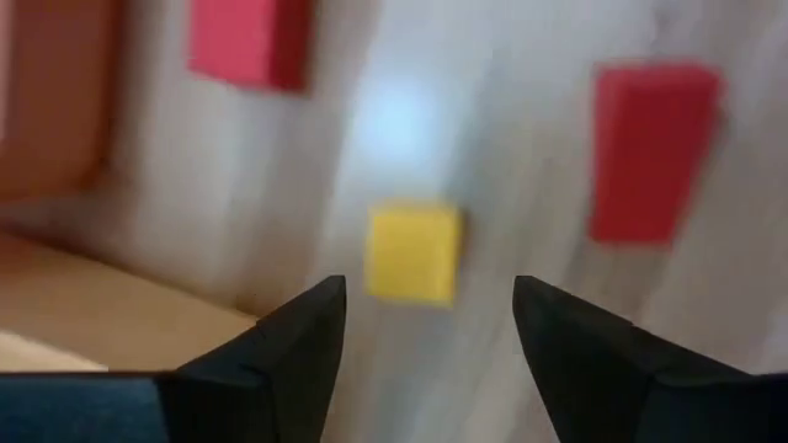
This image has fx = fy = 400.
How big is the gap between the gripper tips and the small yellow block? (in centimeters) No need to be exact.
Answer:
Close to 2 centimeters.
